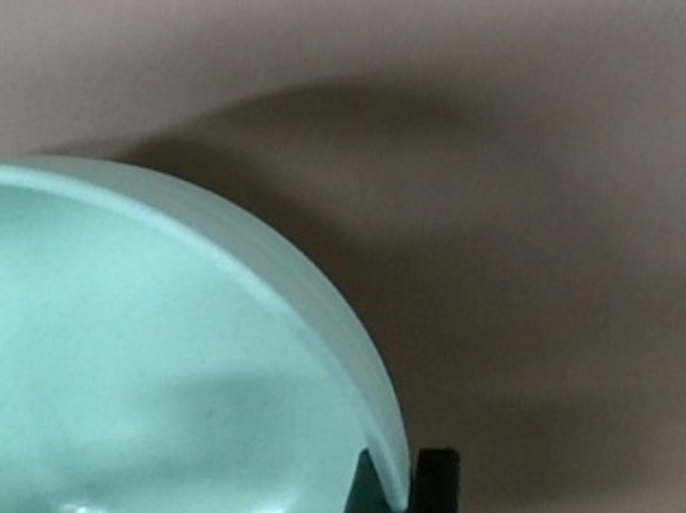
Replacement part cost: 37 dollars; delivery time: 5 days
[request] What is the depth value of pixel (433, 142)? Measure in cm.
[reply] 17.1 centimetres.
[request] Which is further into the scene, pixel (621, 500) or pixel (363, 84)?
[reply] Pixel (621, 500).
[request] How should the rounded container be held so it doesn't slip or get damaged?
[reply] Grip its rim firmly but gently between the two fingers, and keep it steady while moving it.
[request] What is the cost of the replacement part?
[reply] 37 dollars
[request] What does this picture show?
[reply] It shows a close-up of a pale green bowl-like container with dark gripper fingers at its rim, against a plain brownish surface.
[request] Are the camera and pixel (156, 284) more than 10 centimetres apart? Write 1 for yes and 0 for no.
[reply] 1
[request] how far away is the green bowl at (27, 411) from the camera in this shot
Measure in cm.
[reply] 19.4 centimetres.
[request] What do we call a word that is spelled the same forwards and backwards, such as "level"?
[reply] It is called a palindrome.
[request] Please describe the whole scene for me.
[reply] A pale green, rounded open container, which looks like a bowl, fills the lower left of the view and is cut off by the edge of the picture. Two dark gripper fingers show at the bottom, one on each side of its rim. Behind it is a plain pinkish-brown surface with soft, dark shadows across it.
